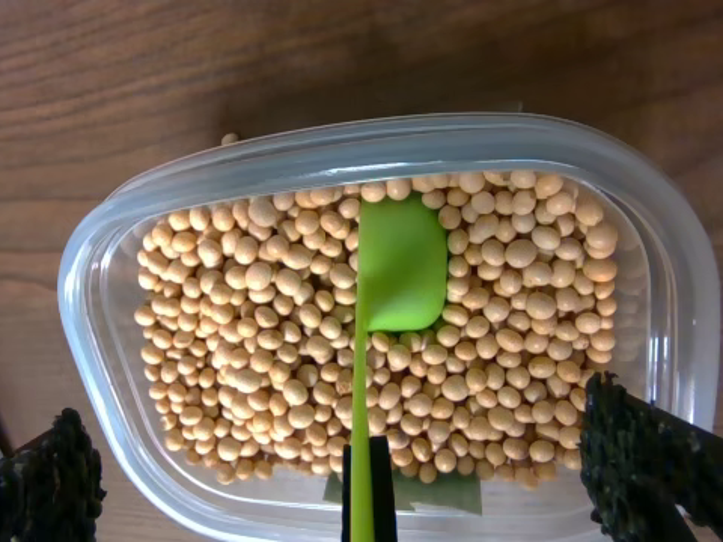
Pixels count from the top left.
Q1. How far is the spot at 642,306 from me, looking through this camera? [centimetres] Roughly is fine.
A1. Looking through the camera, the spot at 642,306 is about 12 cm away.

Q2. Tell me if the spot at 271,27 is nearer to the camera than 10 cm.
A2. no

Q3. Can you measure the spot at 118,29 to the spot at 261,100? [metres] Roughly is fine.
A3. The straight-line distance between the spot at 118,29 and the spot at 261,100 is 0.06 m.

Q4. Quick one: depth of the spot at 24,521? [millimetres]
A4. The range from the camera to the spot at 24,521 is 75 mm.

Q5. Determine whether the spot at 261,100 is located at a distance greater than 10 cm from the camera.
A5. yes

